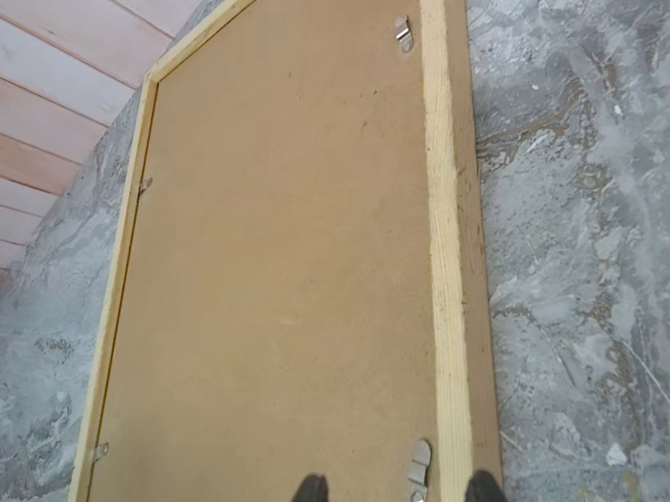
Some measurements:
> Estimate how far from the lens point x=257, y=231 is. (Unit: millimeters) A rough figure will do. Just the number.
300
> Does point x=413, y=381 or point x=342, y=255 sit farther from the camera?
point x=342, y=255
> From point x=238, y=312, how far is point x=413, y=381, in millimeters? A rough figure will do. Just the number.
136
